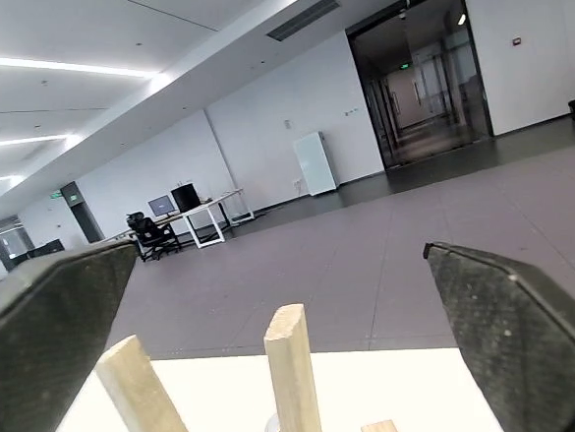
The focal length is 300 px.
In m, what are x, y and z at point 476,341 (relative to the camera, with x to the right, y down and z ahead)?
(0.045, 0.030, 0.071)

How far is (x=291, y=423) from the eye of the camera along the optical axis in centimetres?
18.0

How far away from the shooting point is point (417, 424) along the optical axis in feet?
1.073

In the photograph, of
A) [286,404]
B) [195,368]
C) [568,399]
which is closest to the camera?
[568,399]

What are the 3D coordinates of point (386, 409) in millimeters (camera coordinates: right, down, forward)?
(121, 237, 356)

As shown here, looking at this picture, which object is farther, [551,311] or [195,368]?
[195,368]

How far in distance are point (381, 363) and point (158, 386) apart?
0.306 m

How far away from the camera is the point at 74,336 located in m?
0.065

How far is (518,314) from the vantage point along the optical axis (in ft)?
0.192

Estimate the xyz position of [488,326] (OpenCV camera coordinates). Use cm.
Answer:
(4.5, 2.5, 6.7)

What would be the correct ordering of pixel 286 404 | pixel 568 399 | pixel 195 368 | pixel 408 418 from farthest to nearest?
pixel 195 368, pixel 408 418, pixel 286 404, pixel 568 399

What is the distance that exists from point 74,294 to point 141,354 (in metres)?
0.234

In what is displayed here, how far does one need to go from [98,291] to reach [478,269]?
9.3cm

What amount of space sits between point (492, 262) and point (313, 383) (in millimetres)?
166

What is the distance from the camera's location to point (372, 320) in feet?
5.660

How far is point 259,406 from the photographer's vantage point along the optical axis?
16.91 inches

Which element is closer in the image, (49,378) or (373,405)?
(49,378)

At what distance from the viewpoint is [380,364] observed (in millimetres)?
422

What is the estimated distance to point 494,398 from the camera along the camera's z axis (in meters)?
0.065

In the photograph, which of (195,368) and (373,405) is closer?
(373,405)

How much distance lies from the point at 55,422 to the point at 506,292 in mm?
96

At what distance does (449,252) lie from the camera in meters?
0.082
